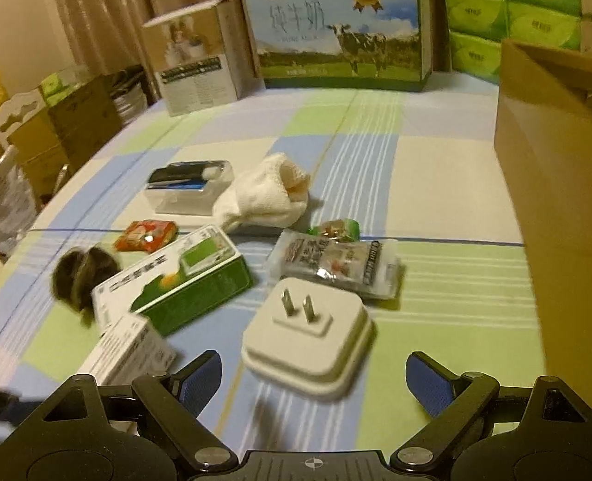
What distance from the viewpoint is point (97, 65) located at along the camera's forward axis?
1.48m

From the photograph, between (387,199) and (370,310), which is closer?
(370,310)

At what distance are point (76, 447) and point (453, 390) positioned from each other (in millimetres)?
103

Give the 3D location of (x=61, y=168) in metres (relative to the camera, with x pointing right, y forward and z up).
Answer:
(-0.798, 0.971, 0.264)

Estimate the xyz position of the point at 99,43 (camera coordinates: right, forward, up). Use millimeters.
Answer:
(-1031, 1388, 1054)

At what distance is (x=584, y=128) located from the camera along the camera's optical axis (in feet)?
0.38

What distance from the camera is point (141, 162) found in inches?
17.83

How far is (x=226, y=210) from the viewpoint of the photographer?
0.28 m

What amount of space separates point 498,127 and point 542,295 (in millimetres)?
204

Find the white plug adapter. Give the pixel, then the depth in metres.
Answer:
[309, 340], 0.174 metres

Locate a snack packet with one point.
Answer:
(338, 261)

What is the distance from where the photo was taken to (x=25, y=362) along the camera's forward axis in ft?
0.74

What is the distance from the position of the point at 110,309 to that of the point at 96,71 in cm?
188.5

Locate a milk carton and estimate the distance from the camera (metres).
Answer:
(342,28), 0.442 metres

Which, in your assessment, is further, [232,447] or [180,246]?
[180,246]

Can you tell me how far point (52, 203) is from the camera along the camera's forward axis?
0.44 metres

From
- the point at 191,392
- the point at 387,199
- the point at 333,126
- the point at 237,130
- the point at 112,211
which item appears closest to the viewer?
the point at 191,392

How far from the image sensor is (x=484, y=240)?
0.24m

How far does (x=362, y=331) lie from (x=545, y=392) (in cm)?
12.3

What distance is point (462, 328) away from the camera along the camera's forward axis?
0.621 feet
